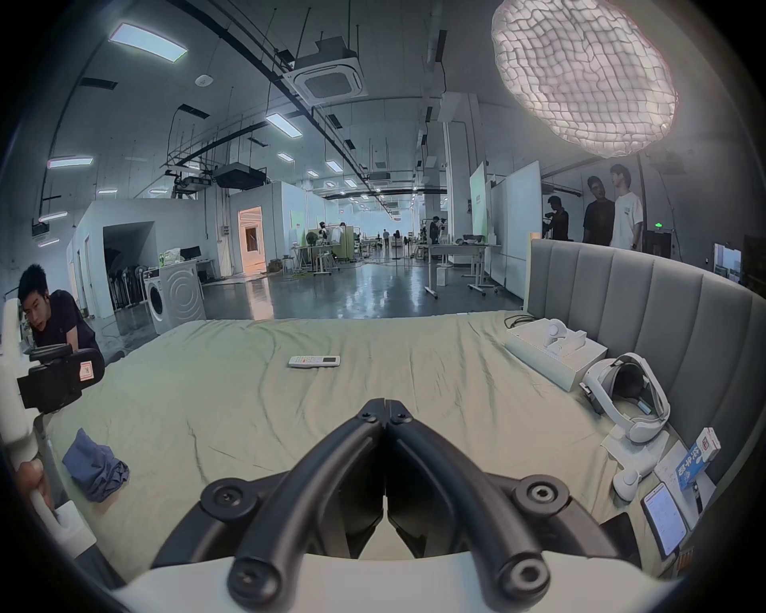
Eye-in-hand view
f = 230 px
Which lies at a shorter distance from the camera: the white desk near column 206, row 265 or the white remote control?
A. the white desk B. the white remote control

B. the white remote control

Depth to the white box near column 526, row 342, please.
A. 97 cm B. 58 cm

B. 58 cm

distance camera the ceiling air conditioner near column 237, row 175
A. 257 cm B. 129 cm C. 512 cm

C. 512 cm

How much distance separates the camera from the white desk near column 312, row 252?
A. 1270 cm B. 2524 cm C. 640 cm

C. 640 cm

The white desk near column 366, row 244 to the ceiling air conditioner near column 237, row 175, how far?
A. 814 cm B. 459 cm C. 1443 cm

B. 459 cm

